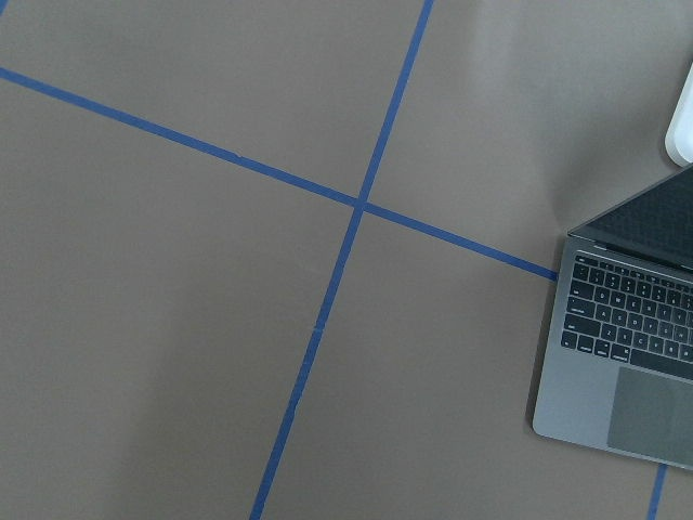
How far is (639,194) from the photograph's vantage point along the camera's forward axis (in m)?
0.44

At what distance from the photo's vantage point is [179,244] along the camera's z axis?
1.614 ft

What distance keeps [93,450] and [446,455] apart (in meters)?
0.34

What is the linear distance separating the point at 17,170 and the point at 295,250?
27.4 centimetres

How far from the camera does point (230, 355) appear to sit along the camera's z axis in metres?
0.49

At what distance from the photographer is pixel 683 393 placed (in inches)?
21.38

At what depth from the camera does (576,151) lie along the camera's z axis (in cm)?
56.6

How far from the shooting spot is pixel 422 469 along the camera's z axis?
0.50m

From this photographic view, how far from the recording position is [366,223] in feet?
1.71

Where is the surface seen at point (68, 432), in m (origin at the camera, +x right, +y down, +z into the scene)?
(-0.254, 0.156, 0.458)

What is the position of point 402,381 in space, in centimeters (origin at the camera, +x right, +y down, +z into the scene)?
(5.6, 12.1, 50.7)

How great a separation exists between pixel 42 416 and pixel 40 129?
0.27 meters

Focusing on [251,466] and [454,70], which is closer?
[251,466]

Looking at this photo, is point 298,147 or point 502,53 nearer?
point 298,147

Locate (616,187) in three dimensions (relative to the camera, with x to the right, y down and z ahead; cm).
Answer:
(30.5, -8.4, 56.8)

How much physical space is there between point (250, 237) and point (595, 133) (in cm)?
40.4

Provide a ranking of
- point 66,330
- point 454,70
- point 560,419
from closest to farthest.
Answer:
1. point 66,330
2. point 560,419
3. point 454,70

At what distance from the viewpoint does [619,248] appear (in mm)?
551

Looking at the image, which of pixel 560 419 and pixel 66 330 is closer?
pixel 66 330

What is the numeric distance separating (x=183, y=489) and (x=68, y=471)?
10.4cm

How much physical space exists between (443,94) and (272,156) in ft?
0.66

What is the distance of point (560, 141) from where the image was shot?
22.21 inches

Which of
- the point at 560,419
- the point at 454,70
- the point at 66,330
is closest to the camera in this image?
the point at 66,330
